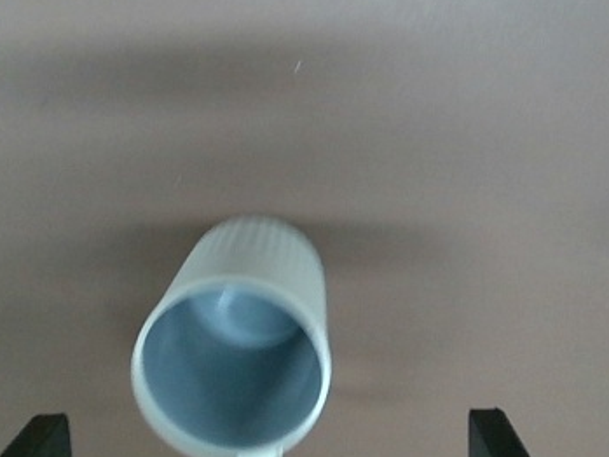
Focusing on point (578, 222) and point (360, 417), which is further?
point (360, 417)

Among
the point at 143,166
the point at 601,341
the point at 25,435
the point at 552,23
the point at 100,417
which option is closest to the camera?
the point at 25,435

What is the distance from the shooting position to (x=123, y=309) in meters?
0.383

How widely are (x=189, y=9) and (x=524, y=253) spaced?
0.713 feet

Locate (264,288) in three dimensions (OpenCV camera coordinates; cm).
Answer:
(-1.7, 2.5, 28.6)

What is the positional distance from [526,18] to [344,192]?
0.416 feet

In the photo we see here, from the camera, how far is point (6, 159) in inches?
14.06

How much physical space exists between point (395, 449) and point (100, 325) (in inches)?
7.29

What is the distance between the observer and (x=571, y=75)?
0.333m

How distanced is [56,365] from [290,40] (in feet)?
0.746

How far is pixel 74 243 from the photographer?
371mm

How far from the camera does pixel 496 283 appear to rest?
371mm

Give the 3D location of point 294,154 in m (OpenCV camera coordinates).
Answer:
(-0.005, -0.039, 0.352)

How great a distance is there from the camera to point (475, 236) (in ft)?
1.190

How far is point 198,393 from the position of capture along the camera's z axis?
333mm

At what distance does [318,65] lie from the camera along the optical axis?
0.336 metres

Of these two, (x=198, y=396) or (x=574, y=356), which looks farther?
(x=574, y=356)

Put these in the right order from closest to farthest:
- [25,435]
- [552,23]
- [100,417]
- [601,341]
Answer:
[25,435]
[552,23]
[601,341]
[100,417]

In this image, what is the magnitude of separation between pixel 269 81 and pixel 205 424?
0.168m

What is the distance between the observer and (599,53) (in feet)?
1.081

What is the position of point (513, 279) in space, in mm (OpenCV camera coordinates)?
(114, 28, 370)

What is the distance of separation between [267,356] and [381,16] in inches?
7.50
